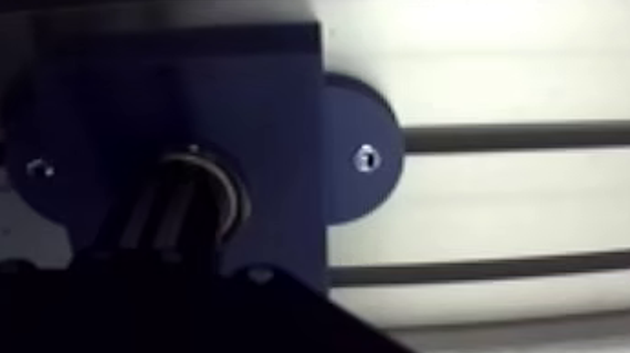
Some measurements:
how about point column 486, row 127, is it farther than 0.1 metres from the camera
Yes

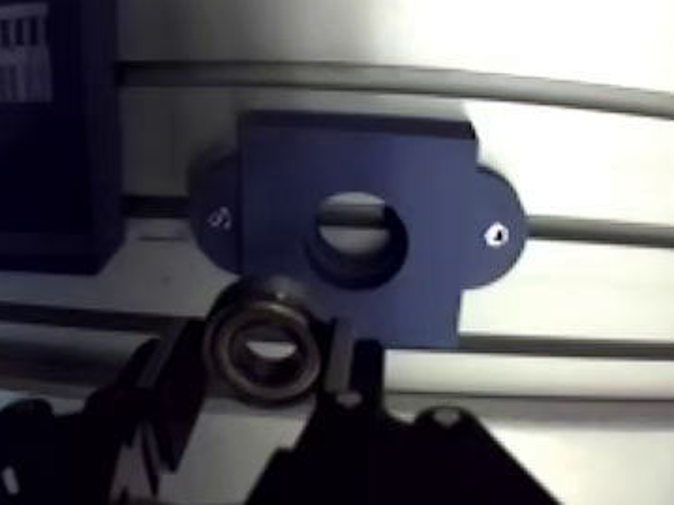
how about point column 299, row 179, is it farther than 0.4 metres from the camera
No

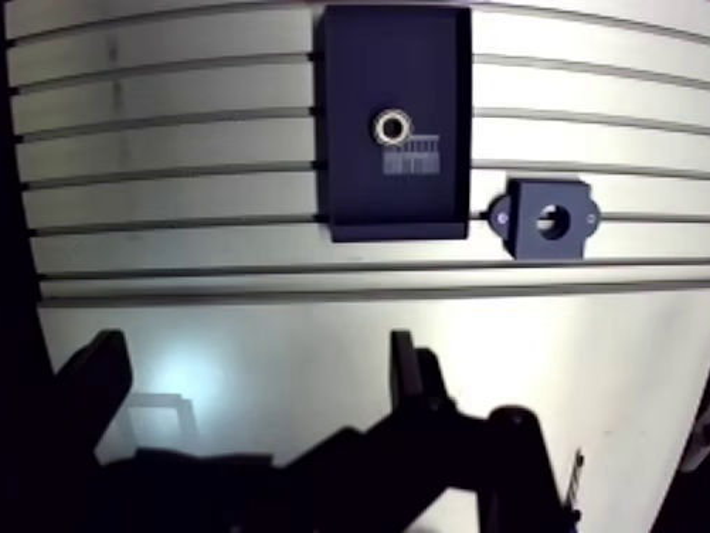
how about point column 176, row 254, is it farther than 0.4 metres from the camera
Yes

